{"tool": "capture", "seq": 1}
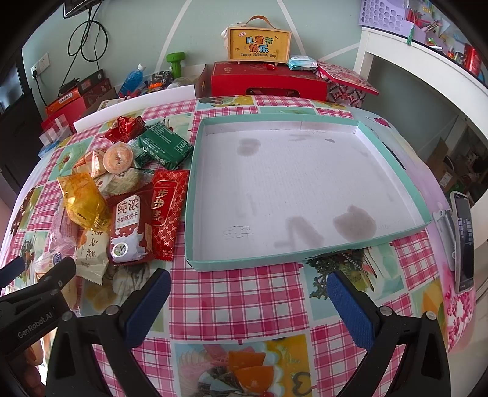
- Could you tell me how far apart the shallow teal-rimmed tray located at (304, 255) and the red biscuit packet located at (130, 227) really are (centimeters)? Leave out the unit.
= 16.2
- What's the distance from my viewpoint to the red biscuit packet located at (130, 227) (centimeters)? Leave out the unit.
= 15.6
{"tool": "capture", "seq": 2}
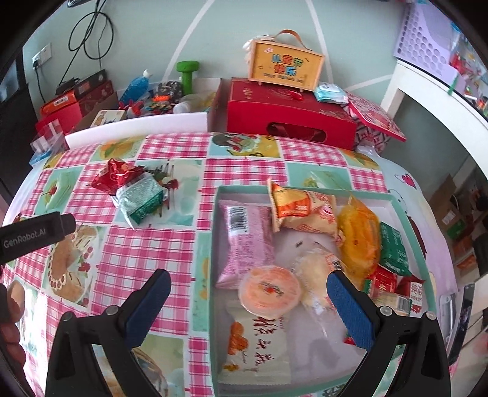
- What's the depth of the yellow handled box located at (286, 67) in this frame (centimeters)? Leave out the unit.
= 39.9
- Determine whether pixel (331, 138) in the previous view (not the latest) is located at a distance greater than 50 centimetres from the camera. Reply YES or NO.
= NO
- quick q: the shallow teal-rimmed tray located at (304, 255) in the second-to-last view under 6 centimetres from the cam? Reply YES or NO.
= NO
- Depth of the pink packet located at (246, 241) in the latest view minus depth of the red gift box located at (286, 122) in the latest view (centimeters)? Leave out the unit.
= -21.7
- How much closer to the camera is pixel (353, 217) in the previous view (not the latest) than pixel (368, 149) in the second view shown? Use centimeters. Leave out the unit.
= 26.7
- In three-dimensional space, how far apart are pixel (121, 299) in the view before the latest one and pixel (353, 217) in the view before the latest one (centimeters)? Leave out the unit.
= 27.2
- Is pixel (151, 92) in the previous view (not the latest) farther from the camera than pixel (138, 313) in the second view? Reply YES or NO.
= YES
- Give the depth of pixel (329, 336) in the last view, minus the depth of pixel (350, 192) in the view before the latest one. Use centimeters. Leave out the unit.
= -6.1
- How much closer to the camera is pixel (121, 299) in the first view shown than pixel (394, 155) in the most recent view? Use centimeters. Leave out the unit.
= 57.2
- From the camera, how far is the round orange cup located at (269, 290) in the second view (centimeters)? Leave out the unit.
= 13.8
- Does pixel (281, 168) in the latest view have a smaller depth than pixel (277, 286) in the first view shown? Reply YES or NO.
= NO
